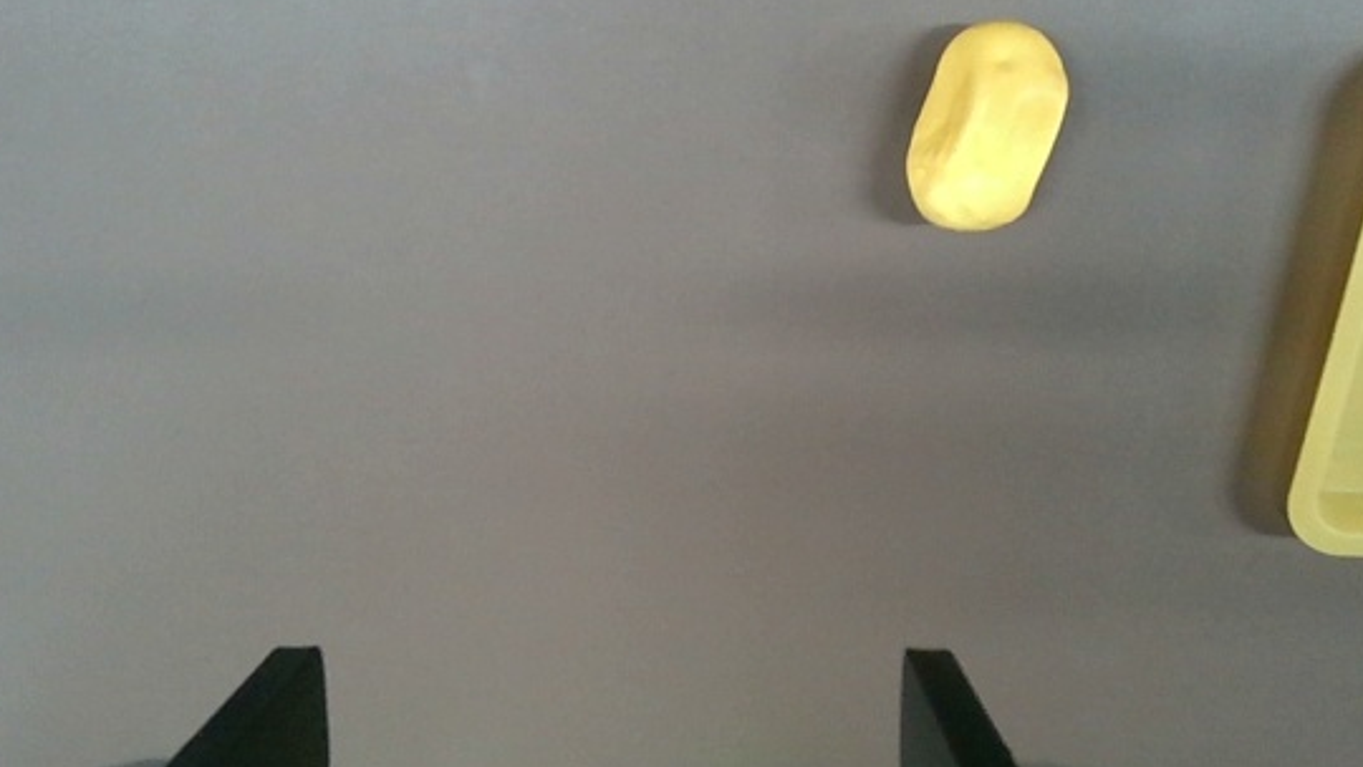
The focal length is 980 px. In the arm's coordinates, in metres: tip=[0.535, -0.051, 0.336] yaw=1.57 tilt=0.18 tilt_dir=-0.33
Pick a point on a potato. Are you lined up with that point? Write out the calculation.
Potato: at (988, 124)
Where the gripper would land: (695, 295)
Gap right in the image: about 0.125 m
Gap up in the image: about 0.083 m
Image right, in the arm's axes = (cos(yaw), sin(yaw)) = (cos(1.57), sin(1.57)) = (0.001, 1.000)
Image up, in the arm's axes = (-sin(yaw), cos(yaw)) = (-1.000, 0.001)
Move = gap right * image right + gap up * image up = 0.125 * (0.001, 1.000) + 0.083 * (-1.000, 0.001) = (-0.083, 0.125) m
Goal = tip + move = (0.535, -0.051) + (-0.083, 0.125) = (0.452, 0.074) m
Distance to move = sqrt((-0.083)^2 + 0.125^2) = 0.150 m
Lined up (within 0.02 m)? 0.150 >= 0.02, so no
